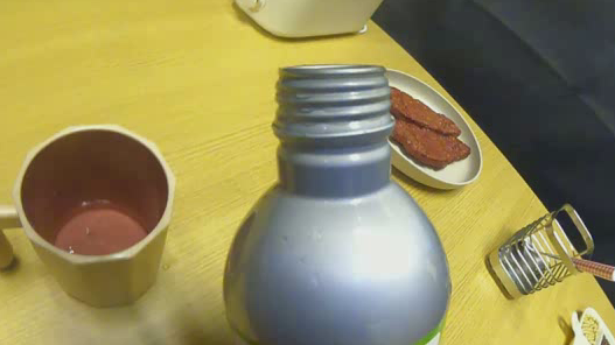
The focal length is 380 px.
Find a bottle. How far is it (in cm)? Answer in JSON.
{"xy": [336, 266], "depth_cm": 7.9}
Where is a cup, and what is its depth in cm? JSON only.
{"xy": [92, 190], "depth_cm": 22.2}
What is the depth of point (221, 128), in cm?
36.2
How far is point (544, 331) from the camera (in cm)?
40.6
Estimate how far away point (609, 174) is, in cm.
59.1
